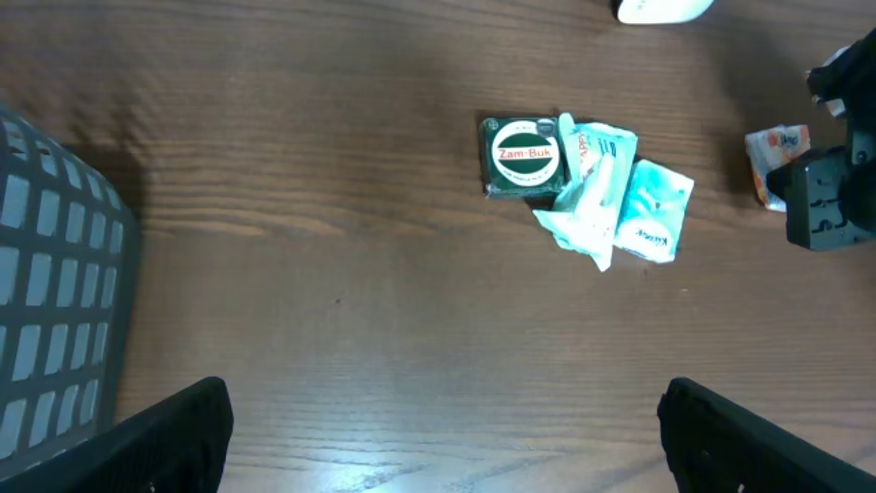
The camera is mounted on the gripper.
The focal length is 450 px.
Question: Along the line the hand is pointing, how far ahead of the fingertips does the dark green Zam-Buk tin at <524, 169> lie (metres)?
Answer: Around 0.281 metres.

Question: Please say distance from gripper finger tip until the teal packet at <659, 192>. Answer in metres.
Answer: Around 0.332 metres.

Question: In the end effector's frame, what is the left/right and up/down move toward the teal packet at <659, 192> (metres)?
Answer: Right by 0.179 metres; down by 0.047 metres.

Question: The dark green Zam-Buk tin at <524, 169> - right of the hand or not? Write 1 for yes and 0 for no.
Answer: 1

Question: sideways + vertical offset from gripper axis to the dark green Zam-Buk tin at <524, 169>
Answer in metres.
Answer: Right by 0.068 metres; down by 0.029 metres.

